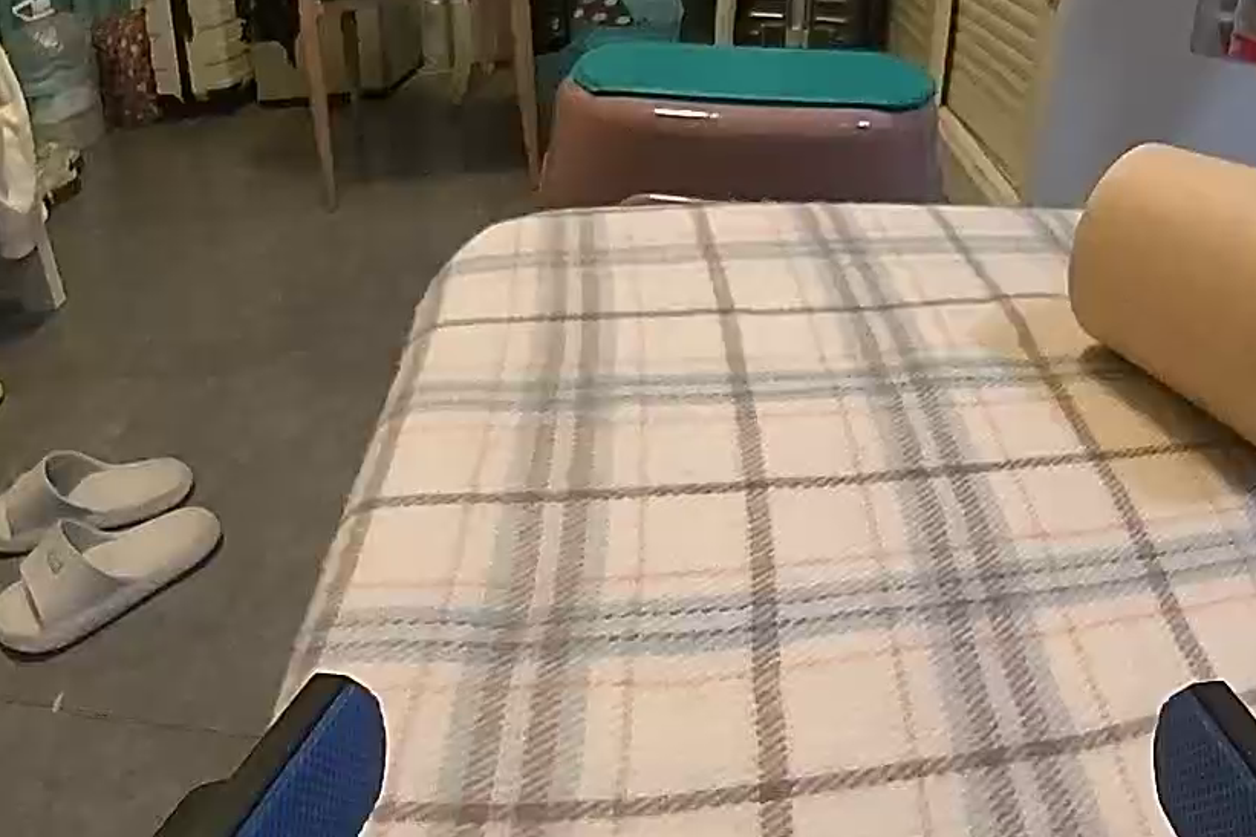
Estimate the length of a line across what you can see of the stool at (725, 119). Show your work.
Real size ≈ 31.0 cm
Edge pixels: (553, 122), (937, 117)
Size in the image = √((937 − 553)² + (122 − 117)²) = 384 px
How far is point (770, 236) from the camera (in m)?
0.37
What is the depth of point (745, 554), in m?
0.22
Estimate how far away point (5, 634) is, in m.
0.72
